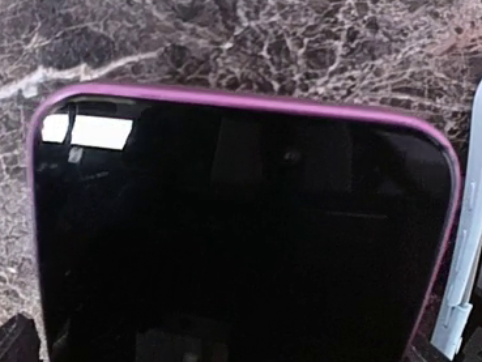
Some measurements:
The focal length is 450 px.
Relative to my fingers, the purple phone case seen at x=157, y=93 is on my left.
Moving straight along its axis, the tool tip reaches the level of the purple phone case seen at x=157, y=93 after 27 mm.
